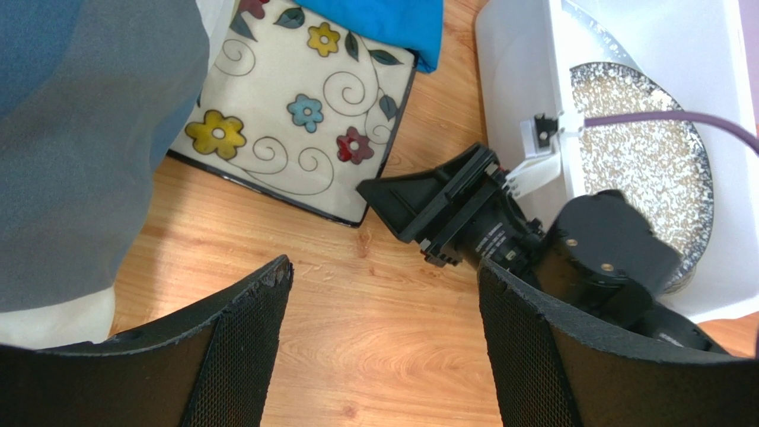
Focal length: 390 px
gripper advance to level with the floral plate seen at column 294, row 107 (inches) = 9.6
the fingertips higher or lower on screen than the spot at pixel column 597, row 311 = higher
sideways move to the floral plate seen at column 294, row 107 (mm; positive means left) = +90
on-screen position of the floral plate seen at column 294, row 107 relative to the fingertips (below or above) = above
